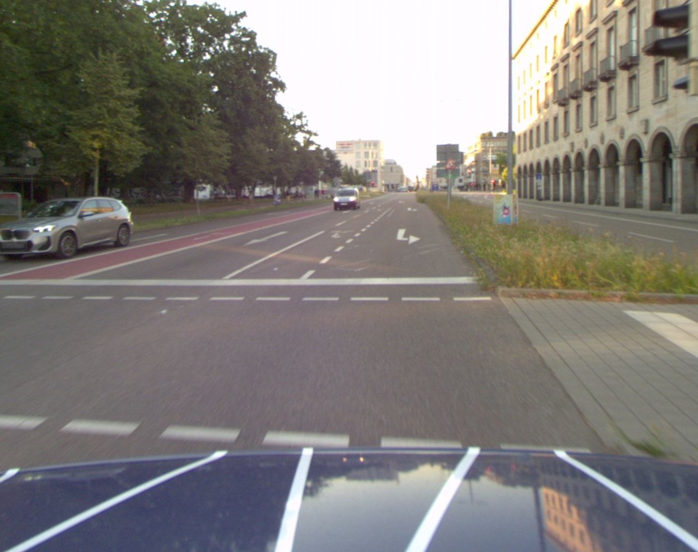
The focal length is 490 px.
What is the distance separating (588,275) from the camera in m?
7.36

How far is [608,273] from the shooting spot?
24.5 feet

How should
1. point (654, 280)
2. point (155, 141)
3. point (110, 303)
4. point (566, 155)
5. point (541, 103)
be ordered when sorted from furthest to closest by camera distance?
point (541, 103)
point (566, 155)
point (155, 141)
point (110, 303)
point (654, 280)

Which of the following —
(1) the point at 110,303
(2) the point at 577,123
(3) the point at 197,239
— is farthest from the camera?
(2) the point at 577,123

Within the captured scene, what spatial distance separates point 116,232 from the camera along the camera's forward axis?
47.3 ft

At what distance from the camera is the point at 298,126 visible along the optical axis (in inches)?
2998

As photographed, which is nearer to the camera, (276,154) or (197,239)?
(197,239)

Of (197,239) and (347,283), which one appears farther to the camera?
(197,239)

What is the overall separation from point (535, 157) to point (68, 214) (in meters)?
56.0

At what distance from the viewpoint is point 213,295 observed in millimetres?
8171

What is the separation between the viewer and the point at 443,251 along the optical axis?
482 inches

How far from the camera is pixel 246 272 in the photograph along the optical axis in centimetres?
1027

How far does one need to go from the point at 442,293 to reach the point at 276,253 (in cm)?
659

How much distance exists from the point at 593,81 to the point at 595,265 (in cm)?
3704

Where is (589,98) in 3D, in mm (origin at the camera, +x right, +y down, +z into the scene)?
(19499, -14697, 40275)

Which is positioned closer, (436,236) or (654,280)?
(654,280)

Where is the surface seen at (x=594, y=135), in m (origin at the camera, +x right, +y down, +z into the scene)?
(19.38, -11.34, 39.83)

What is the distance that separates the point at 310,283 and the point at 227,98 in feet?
121

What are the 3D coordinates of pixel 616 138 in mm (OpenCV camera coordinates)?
(18860, -10000, 35666)

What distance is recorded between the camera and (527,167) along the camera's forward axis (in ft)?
216

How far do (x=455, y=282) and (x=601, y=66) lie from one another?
123 ft

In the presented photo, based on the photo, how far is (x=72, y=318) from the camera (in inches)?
267

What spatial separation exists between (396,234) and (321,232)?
349 cm
